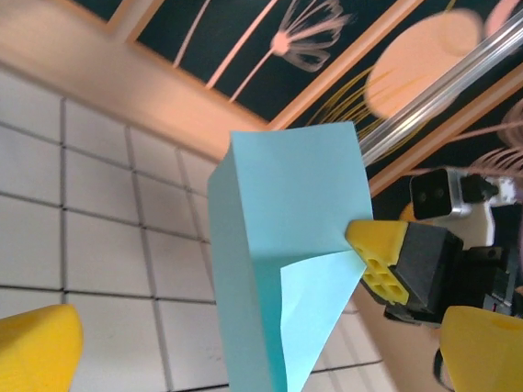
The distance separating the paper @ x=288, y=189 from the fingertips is 6.9 inches.
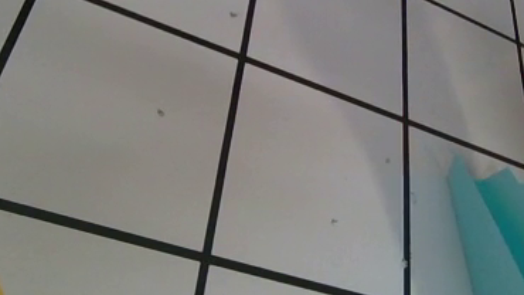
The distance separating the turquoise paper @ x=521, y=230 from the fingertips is 9.2 inches.
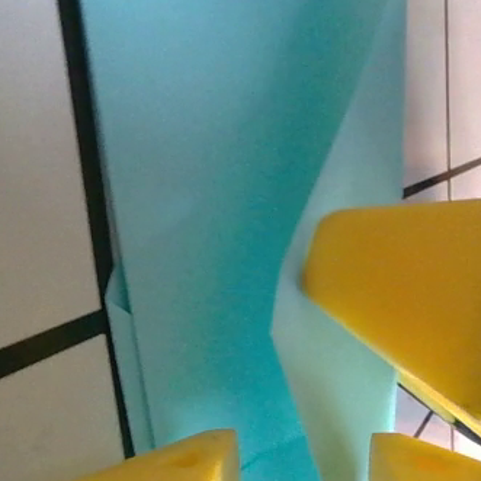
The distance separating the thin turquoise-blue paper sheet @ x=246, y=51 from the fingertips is 3.1 inches.
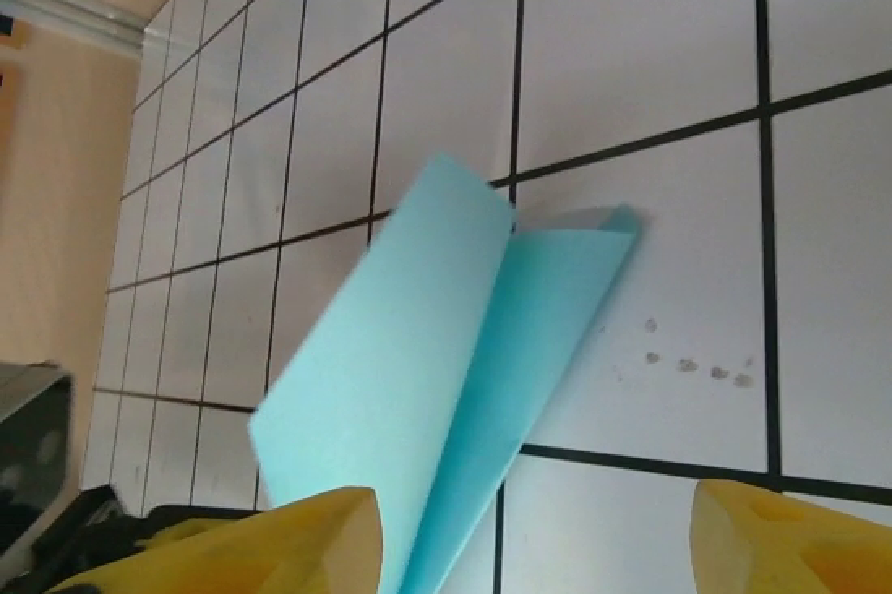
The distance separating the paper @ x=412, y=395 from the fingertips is 4.3 inches.
